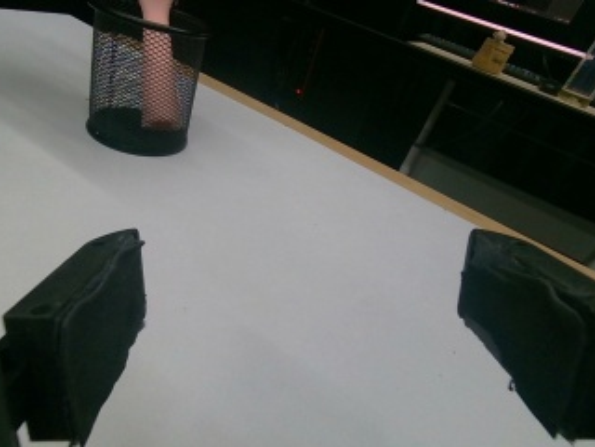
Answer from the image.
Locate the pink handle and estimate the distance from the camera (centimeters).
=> (157,92), 29 centimetres
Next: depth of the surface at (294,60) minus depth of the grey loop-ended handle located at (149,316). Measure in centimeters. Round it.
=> No grey loop-ended handle visible.
